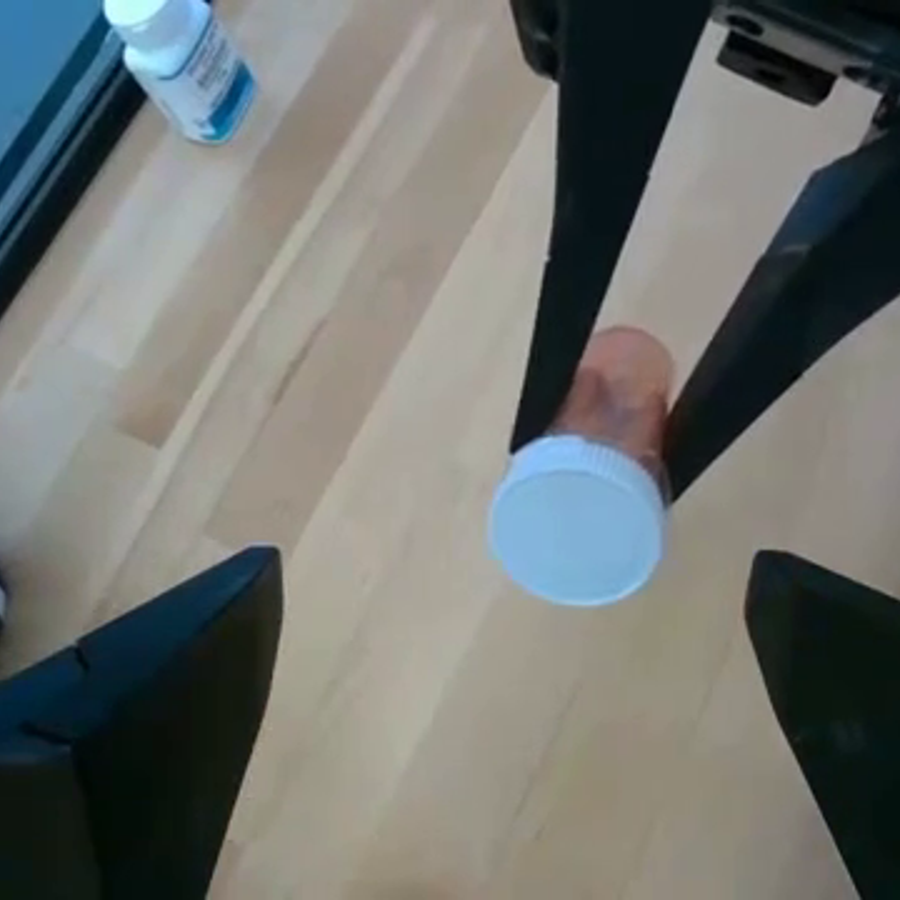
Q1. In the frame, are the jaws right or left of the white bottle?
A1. Right

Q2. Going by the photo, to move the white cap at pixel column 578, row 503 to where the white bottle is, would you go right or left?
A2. Left

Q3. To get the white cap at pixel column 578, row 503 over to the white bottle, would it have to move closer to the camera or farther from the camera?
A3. Farther

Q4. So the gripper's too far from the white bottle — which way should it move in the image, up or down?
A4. Up

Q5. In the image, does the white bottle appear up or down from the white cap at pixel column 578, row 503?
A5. Up

